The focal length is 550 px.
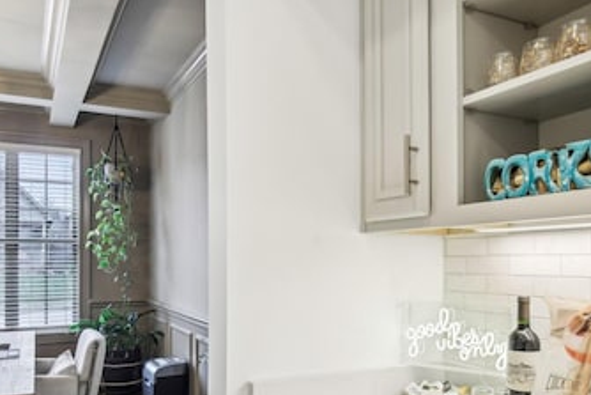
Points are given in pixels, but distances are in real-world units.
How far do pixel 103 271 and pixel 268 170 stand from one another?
4.51m

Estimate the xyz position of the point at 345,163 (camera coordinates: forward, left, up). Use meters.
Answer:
(1.71, -0.16, 0.10)

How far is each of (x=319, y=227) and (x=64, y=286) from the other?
4.67 m

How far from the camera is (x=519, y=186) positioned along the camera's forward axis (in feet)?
4.10

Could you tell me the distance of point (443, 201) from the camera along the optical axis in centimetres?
140

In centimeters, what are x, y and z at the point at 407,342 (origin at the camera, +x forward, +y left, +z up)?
(172, -36, -47)

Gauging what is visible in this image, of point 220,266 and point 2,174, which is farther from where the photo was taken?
point 2,174

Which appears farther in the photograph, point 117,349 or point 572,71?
point 117,349

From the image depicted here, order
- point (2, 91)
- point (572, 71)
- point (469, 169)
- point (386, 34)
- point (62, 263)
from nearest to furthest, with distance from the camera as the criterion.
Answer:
point (572, 71) → point (469, 169) → point (386, 34) → point (2, 91) → point (62, 263)

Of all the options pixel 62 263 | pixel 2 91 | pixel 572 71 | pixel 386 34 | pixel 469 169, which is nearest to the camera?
pixel 572 71

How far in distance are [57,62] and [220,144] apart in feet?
9.49

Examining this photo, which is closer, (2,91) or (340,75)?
(340,75)

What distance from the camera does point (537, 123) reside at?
1.55 m

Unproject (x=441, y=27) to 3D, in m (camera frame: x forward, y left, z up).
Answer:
(1.45, -0.37, 0.43)

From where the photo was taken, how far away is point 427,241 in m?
1.83

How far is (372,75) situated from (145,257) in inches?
178

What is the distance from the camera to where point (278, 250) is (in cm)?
158

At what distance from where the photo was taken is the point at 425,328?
170 centimetres

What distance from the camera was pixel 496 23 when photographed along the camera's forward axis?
1.48 m

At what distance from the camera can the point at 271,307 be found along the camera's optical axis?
1546mm

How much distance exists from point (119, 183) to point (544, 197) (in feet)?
15.8

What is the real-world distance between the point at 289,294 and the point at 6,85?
4086 millimetres

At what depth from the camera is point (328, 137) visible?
1.69 meters
